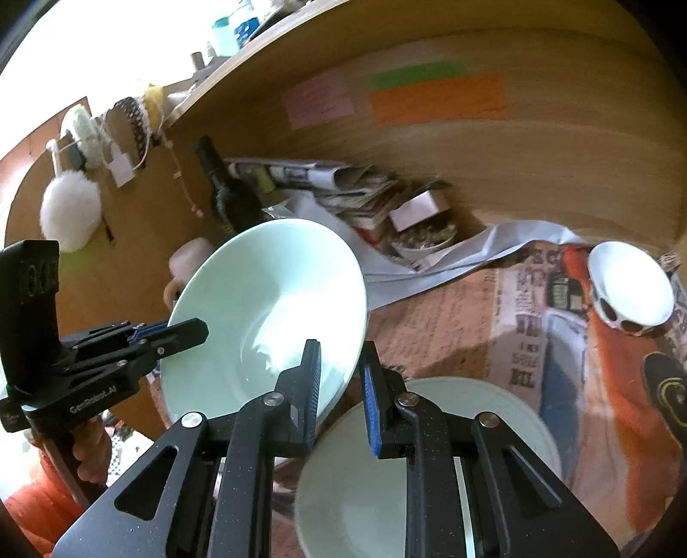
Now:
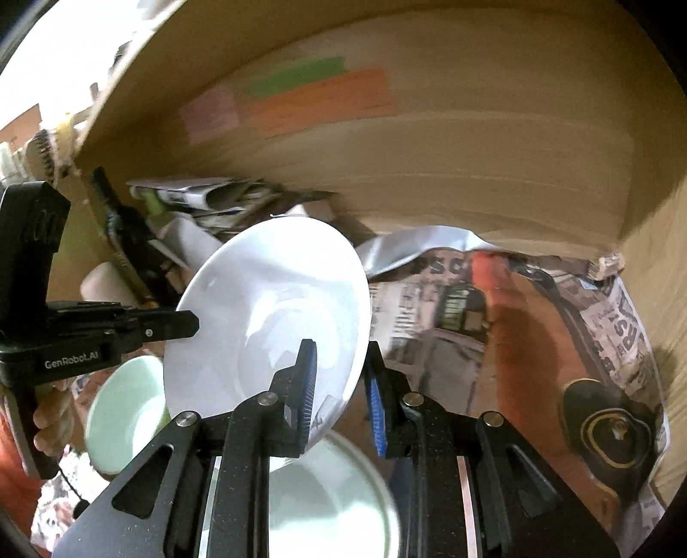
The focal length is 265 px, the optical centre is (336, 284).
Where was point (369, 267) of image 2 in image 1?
[484, 254]
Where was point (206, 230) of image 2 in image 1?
[328, 209]
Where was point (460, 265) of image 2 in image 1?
[555, 257]
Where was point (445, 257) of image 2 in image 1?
[543, 249]
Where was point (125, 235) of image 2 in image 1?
[237, 208]
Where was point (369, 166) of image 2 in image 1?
[483, 162]
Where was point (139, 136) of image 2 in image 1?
[234, 117]
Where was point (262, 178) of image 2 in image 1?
[374, 165]
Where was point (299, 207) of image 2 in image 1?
[427, 195]
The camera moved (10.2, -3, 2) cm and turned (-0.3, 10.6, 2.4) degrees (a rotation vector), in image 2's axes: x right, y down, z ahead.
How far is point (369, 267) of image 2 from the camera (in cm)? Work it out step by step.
Match in image 1: (484, 254)
Lens distortion: too large to triangulate
Estimated depth ~ 34.5 cm
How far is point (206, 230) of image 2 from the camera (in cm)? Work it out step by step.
Match in image 1: (328, 209)
Lens distortion: too large to triangulate
Estimated depth ~ 34.4 cm
